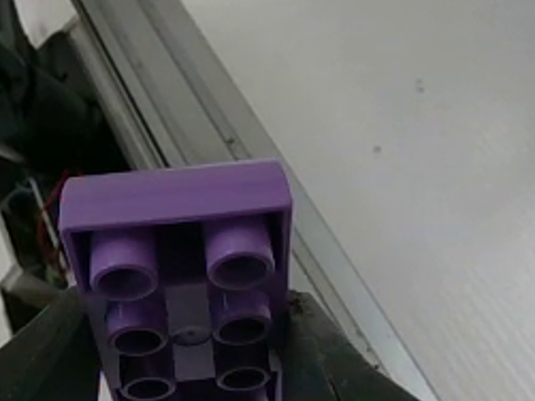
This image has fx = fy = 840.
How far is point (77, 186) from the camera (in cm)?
11.8
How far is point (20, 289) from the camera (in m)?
0.564
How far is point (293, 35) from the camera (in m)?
0.511
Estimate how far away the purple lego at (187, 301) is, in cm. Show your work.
Physical size: about 3.0 cm
Endpoints: (87, 311), (287, 292)
Size in pixels = sqrt((287 - 87)^2 + (311 - 292)^2) = 201 px
Distance = focal length * physical size / size in pixels = 840 * 3.0 / 201 = 12.5 cm
